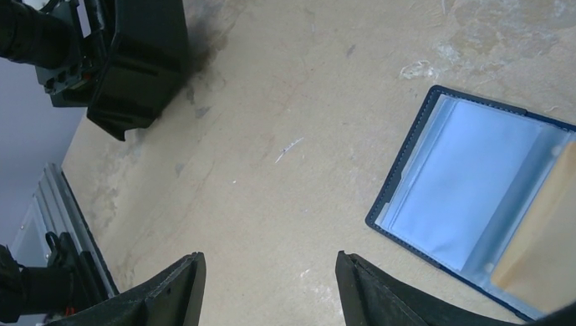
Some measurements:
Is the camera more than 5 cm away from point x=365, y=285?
Yes.
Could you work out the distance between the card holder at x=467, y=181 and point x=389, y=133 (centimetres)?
6.6
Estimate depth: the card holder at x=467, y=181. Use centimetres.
22.1
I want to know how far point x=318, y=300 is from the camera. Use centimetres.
27.1
